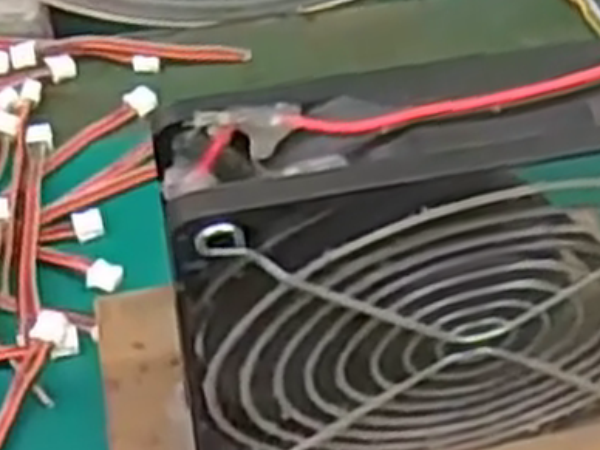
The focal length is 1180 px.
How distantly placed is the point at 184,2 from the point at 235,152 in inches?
7.02

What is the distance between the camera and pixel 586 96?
20.9cm

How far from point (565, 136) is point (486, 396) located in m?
0.09

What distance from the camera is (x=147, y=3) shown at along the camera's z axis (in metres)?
0.37

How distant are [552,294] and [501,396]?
4.6 cm

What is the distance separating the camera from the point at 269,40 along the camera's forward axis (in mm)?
386

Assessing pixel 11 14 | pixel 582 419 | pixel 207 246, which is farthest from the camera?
pixel 11 14

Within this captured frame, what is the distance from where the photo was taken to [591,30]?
0.38 m

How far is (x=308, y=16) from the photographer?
1.284ft

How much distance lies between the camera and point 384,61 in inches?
14.89

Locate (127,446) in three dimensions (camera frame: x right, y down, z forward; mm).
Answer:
(-43, 55, 299)

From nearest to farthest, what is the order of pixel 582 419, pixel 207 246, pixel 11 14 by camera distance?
pixel 207 246, pixel 582 419, pixel 11 14

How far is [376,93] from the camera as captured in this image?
37.1 cm

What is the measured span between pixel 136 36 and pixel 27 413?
0.436 feet

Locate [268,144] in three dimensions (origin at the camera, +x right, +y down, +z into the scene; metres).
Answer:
(-0.006, -0.015, 0.212)

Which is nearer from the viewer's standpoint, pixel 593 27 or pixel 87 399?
pixel 87 399

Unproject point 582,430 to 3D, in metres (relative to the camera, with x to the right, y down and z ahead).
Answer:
(0.072, 0.052, 0.302)

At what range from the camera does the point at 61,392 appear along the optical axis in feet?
1.03

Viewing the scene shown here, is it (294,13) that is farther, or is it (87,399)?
(294,13)

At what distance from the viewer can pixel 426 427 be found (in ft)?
0.92

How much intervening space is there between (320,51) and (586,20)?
0.289 feet

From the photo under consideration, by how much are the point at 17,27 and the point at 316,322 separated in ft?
0.63
